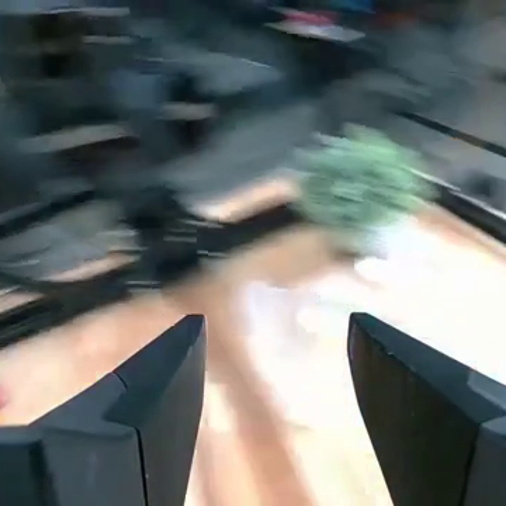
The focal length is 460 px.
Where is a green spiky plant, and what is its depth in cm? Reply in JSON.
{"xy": [366, 190], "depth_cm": 50.1}
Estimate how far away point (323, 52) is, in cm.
230.5
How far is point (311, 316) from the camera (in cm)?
48.3
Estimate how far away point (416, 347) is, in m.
0.084
